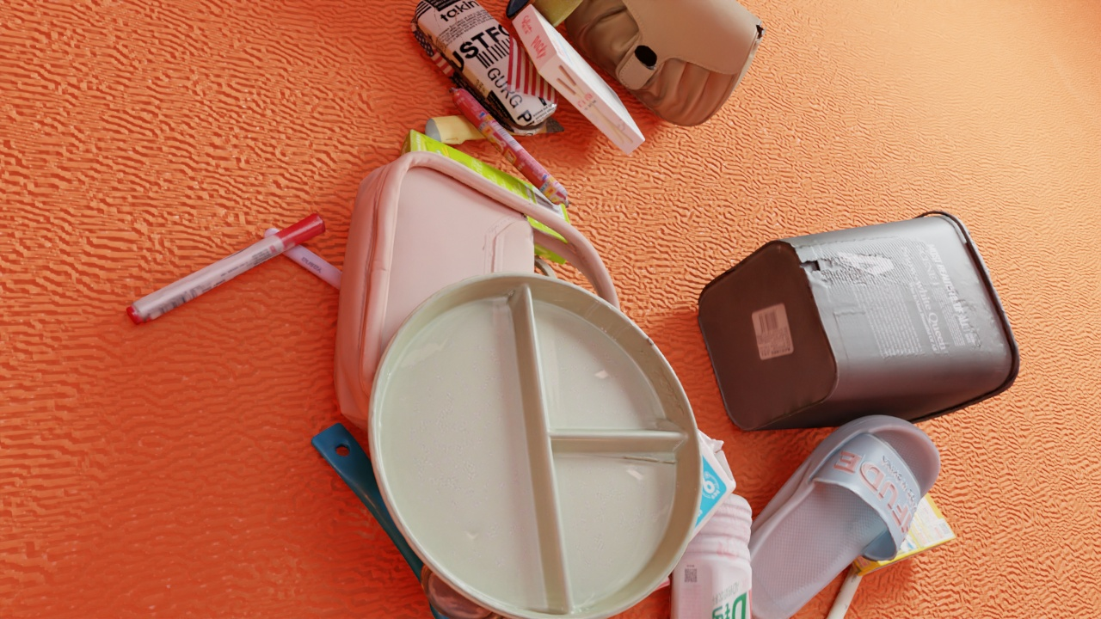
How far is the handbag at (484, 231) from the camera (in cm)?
59.6
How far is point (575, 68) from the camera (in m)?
0.757
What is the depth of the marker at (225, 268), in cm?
54.9
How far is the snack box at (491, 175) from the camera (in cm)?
68.1
